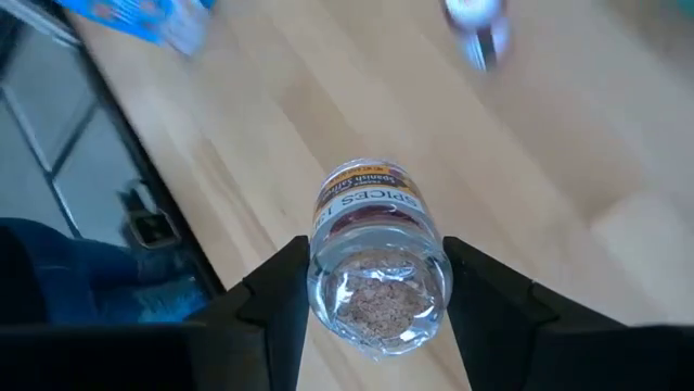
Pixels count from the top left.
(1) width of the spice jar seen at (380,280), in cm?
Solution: The spice jar seen at (380,280): about 3.5 cm.
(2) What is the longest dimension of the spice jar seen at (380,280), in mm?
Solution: My estimate is 62 mm.
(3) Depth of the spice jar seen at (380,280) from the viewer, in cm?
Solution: That's 8.6 cm.
